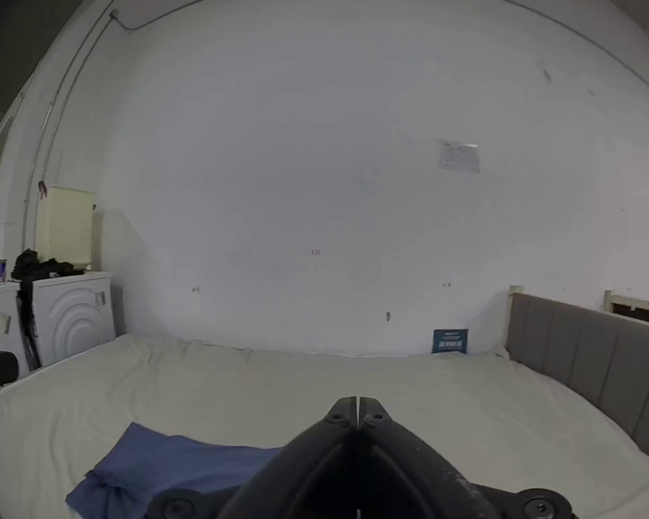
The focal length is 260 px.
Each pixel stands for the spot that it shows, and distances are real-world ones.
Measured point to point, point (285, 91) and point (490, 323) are 161.0 cm apart.
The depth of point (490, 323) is 107.9 cm.
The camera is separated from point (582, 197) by 99.9 cm.
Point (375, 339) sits 115.6 cm from the camera.
